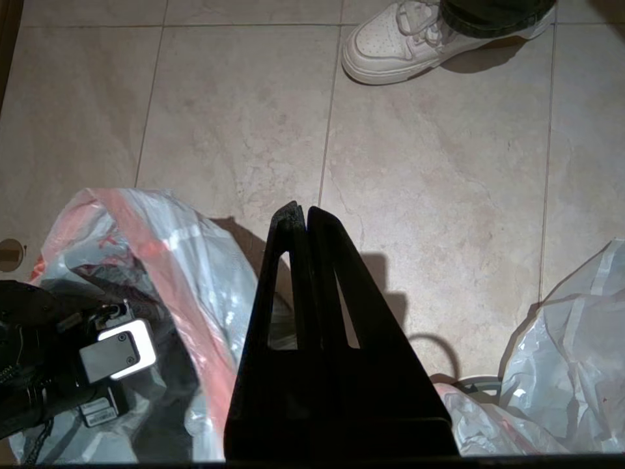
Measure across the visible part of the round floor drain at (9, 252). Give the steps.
Actual span ≈ 6.1 cm
Edge pixels: (1, 271), (15, 239)
Span in pixels = sqrt((15 - 1)^2 + (271 - 239)^2) = 35 px
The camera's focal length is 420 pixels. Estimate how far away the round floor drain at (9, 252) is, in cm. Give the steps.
Distance from the camera = focal length * actual span / span in pixels = 420 * 6.1 / 35 = 73.2 cm
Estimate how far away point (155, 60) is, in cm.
70.1
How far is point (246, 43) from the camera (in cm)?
66.6
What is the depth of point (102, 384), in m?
0.294
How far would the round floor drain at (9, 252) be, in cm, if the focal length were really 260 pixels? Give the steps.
Distance from the camera = focal length * actual span / span in pixels = 260 * 6.1 / 35 = 45.3 cm
